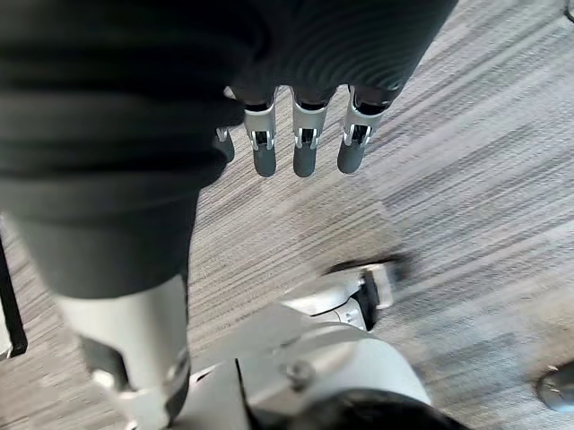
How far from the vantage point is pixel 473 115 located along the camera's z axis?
481mm

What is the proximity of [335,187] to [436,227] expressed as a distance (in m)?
0.200

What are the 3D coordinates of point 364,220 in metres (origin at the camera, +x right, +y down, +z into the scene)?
(0.169, -0.009, 0.539)

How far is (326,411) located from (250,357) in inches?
2.56

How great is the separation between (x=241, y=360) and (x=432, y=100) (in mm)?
557

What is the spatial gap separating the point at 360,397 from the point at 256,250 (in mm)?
520

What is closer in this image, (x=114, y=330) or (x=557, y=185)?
(x=114, y=330)

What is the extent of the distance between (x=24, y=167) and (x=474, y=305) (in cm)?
60.3

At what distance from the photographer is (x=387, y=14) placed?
0.201 ft

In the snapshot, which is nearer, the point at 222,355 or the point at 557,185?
the point at 222,355

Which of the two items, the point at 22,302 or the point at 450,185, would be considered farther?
the point at 22,302

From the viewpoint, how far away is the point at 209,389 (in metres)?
0.132

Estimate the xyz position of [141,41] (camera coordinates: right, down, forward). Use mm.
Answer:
(-22, -29, 43)

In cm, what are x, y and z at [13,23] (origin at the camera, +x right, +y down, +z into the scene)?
(-3.9, -3.0, 3.8)

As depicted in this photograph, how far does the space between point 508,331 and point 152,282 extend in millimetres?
607

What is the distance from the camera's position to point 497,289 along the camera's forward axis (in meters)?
0.468

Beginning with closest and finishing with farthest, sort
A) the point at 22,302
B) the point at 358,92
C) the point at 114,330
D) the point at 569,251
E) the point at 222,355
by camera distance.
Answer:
the point at 114,330, the point at 358,92, the point at 222,355, the point at 569,251, the point at 22,302

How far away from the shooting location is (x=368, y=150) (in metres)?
0.542

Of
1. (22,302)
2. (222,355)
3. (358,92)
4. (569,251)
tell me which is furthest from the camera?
(22,302)

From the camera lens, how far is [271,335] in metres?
0.191

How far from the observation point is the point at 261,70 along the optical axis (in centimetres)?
7.1

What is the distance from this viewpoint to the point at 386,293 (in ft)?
1.636

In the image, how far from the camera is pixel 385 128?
20.96 inches
